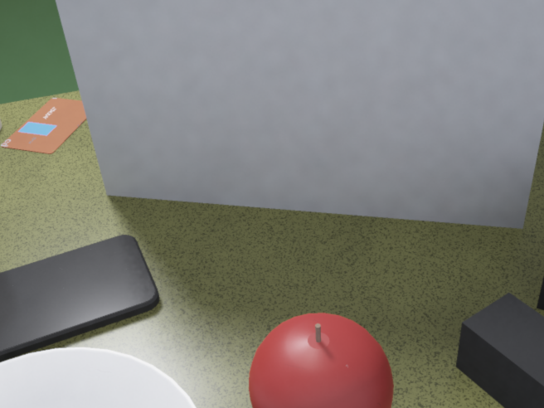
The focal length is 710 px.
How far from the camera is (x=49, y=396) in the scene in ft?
1.245

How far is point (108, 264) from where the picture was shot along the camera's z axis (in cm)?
46.5

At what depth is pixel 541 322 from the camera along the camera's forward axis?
36.9 centimetres

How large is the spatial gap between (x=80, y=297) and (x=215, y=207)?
0.124m

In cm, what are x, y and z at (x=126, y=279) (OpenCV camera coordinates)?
(-9.4, 4.9, 45.2)

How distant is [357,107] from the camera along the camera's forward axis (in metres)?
0.448

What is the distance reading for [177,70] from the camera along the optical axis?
1.502ft

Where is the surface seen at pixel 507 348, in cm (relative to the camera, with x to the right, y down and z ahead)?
(11.6, 7.1, 35.7)

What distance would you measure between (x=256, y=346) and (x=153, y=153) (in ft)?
0.552

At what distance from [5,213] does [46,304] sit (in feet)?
0.406

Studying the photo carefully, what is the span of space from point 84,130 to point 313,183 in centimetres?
23.7

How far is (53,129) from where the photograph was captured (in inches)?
24.46

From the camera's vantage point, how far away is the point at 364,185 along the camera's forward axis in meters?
0.484

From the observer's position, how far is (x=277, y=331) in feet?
1.131

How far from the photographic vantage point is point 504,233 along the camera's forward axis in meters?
0.477

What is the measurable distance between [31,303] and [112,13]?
0.189 metres

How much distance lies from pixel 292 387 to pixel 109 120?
0.257 m

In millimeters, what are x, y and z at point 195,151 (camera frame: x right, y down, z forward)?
(-54, -37, 496)
